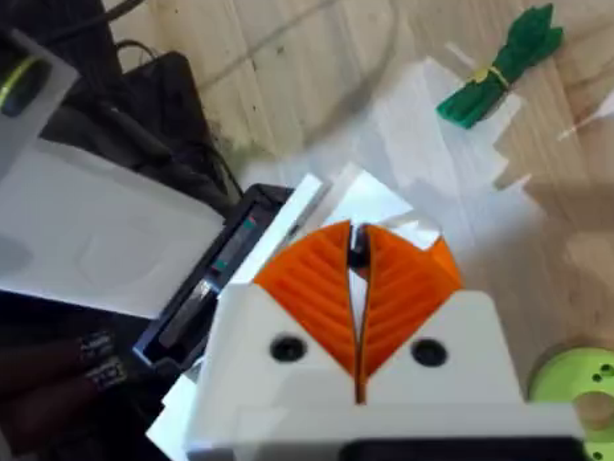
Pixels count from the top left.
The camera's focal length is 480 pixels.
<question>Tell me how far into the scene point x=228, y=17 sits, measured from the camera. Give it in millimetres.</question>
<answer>roughly 437 millimetres</answer>
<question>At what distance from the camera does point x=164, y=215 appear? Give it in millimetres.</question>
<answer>roughly 194 millimetres</answer>
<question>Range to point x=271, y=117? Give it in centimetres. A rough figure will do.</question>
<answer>roughly 43 centimetres</answer>
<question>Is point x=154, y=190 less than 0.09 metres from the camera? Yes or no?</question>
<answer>no</answer>
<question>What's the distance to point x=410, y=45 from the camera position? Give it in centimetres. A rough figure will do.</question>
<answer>roughly 38 centimetres</answer>
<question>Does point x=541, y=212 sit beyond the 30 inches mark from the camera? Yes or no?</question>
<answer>no</answer>
